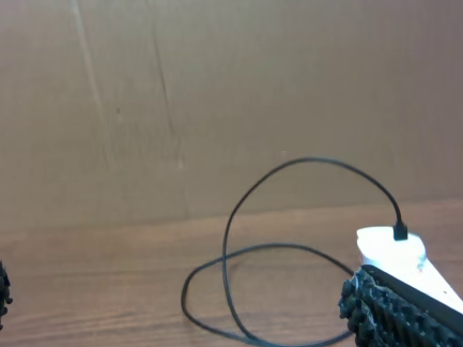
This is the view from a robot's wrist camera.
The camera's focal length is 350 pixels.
Prompt: Find: distance between gripper tips and the white power strip. Report lengths in cm.
Response: 39.9

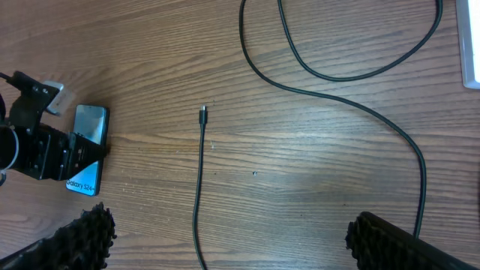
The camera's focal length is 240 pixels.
Prompt: Find: distance between gripper tips and the white power strip. Report lengths in cm.
Response: 32.0

